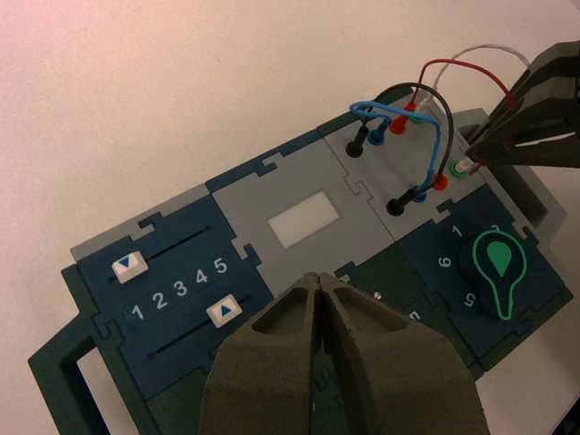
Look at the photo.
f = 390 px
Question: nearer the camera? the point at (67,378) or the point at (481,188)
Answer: The point at (67,378)

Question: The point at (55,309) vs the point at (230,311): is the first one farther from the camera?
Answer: Yes

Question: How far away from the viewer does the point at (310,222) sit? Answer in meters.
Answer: ~0.292 m

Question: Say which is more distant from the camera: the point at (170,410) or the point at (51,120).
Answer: The point at (51,120)

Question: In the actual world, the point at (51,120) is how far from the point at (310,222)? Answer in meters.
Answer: ~0.279 m

